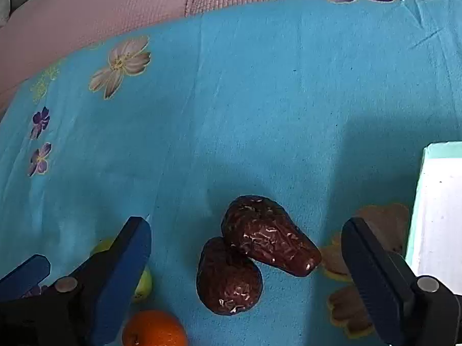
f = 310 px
Q: If the robot collected items in top-down order as shown in the photo, which of the brown fruit at (258, 225) or the orange at (155, 342) would be collected earlier?
A: the brown fruit
Q: If a banner gradually covered the image from the top down, which of the orange at (155, 342) or the brown fruit at (258, 225) would be hidden first?
A: the brown fruit
